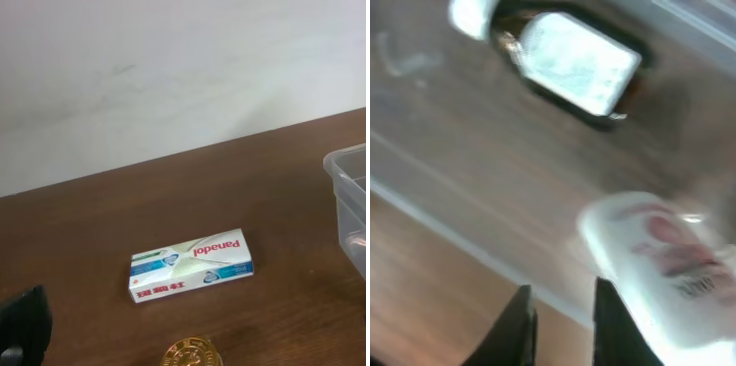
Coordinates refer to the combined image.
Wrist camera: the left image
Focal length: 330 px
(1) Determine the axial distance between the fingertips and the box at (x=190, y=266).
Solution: 185 mm
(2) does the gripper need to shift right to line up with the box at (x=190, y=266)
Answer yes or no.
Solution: no
